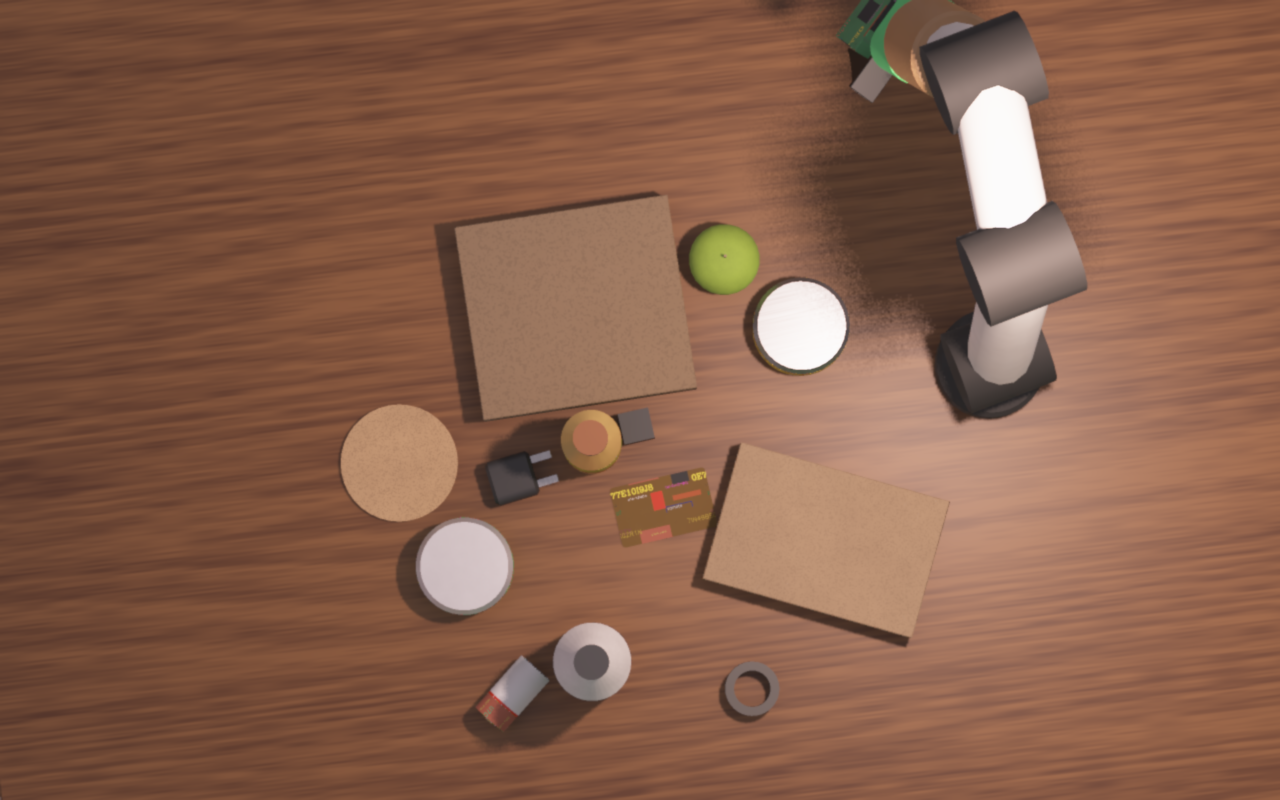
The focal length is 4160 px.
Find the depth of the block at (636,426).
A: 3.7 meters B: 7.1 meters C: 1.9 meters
A: 3.7 meters

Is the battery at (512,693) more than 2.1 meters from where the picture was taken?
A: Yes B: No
A: Yes

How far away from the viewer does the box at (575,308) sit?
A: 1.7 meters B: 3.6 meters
B: 3.6 meters

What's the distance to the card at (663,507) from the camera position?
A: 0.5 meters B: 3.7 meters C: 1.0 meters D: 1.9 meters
B: 3.7 meters

